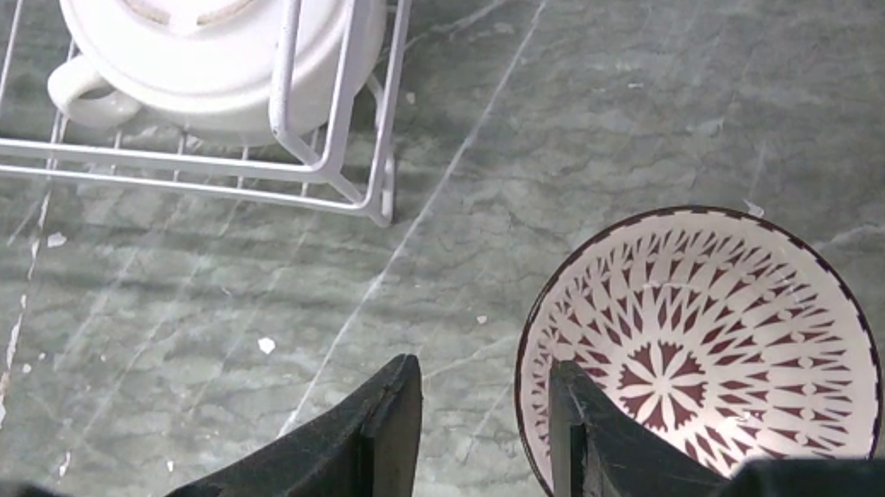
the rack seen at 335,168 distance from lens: 208 mm
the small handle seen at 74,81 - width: 29 mm
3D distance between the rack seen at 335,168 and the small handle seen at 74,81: 106 mm
